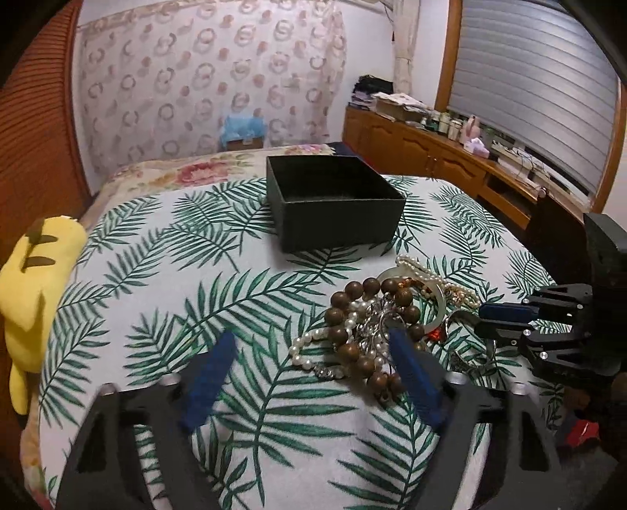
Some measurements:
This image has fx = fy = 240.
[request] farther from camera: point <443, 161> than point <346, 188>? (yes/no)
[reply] Yes
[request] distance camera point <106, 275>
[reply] Around 18.8 cm
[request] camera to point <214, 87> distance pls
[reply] Around 142.0 cm
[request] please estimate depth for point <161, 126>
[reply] Around 142.5 cm
